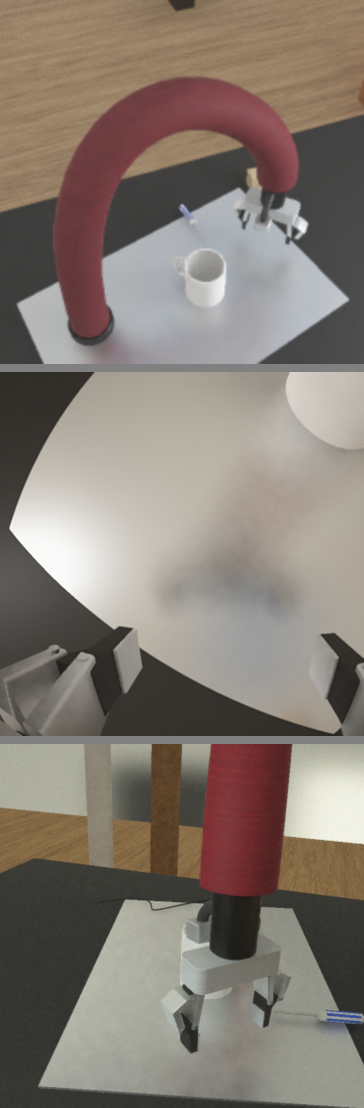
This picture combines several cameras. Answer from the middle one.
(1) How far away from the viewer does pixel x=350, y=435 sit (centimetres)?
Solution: 8.8 centimetres
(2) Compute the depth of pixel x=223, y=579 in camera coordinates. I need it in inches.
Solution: 5.3 inches
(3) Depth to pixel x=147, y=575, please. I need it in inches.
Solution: 5.7 inches
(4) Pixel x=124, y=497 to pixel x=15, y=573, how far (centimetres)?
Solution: 14.2 centimetres
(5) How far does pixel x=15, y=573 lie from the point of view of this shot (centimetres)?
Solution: 17.7 centimetres
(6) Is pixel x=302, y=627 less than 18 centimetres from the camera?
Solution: Yep
